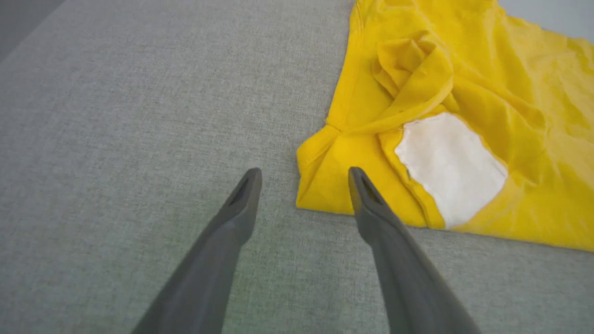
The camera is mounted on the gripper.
Q: Tell me the distance from the camera to pixel (380, 22). (in mm)
A: 184
Q: How far do you reckon pixel (380, 22) is from pixel (333, 78), in mm?
A: 73
Q: What's the as-the-crow-flies distance from pixel (312, 78) to pixel (461, 212), in mm?
A: 121
